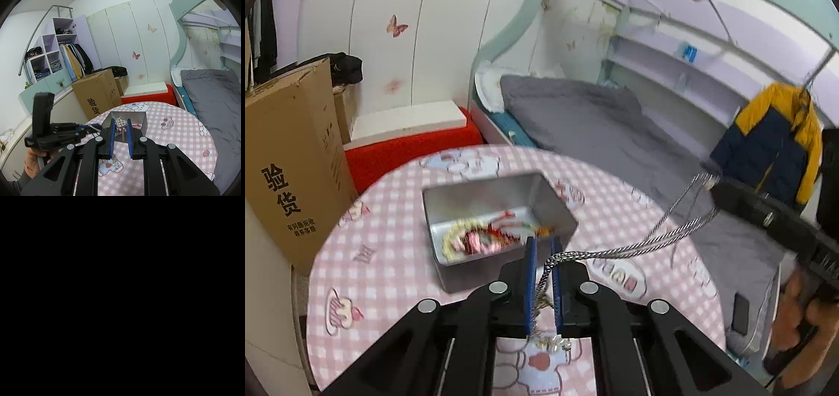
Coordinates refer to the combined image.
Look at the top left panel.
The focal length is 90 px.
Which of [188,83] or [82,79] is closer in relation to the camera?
[188,83]

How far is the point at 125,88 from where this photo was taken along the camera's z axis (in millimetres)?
1441

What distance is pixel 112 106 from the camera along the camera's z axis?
1.036 metres

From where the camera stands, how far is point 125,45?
1255 mm

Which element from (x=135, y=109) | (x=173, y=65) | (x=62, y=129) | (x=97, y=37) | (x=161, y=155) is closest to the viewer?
(x=161, y=155)

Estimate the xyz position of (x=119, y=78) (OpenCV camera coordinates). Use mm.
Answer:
(-11, -270, 1250)

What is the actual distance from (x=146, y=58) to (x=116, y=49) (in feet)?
1.618

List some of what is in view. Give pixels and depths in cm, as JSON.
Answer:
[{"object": "cardboard box", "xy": [96, 93], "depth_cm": 96.3}]

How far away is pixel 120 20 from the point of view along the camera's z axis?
1056mm

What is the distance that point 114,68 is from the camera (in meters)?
1.215

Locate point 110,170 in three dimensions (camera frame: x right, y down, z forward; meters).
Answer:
(-0.029, 0.210, 0.210)

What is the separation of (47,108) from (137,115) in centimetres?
28.2

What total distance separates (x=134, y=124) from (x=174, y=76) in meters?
1.139

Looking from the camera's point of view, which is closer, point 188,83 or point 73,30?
point 188,83

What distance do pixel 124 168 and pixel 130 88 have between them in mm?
1356

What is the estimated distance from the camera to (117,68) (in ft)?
4.028

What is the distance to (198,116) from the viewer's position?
522mm

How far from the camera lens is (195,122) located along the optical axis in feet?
0.834
